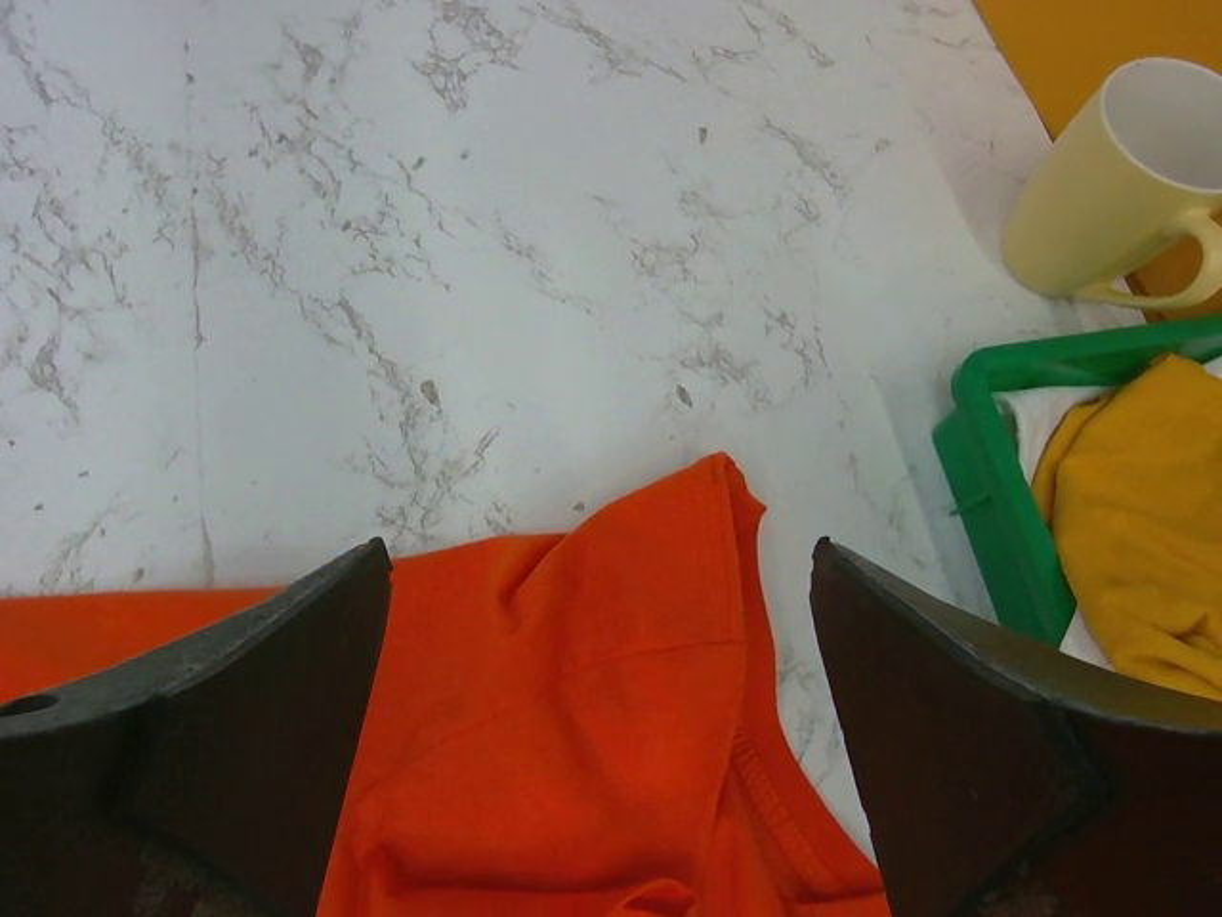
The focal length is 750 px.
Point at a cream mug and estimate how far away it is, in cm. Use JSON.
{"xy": [1127, 182], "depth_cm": 33.6}
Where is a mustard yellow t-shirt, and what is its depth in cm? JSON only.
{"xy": [1146, 518], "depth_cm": 33.3}
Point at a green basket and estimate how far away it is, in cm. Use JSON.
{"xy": [993, 449], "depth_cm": 31.9}
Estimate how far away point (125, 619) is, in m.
0.31
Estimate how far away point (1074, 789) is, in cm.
6.7
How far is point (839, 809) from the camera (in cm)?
31.9
